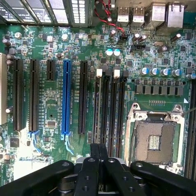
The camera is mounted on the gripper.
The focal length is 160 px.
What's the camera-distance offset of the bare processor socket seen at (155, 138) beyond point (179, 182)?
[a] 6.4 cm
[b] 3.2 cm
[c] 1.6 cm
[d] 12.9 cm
[d] 12.9 cm
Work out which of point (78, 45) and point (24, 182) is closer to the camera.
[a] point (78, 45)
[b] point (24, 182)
[b] point (24, 182)
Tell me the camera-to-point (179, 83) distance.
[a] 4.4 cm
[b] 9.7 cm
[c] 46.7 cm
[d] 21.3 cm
[d] 21.3 cm
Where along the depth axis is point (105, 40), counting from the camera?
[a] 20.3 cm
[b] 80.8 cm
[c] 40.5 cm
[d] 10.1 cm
[a] 20.3 cm
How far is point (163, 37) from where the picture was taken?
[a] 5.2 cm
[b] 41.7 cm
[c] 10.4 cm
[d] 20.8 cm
[d] 20.8 cm
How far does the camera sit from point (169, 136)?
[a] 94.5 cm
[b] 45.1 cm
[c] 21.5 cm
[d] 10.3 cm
[c] 21.5 cm
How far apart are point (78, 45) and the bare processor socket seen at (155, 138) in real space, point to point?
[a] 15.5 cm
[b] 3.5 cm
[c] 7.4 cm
[a] 15.5 cm
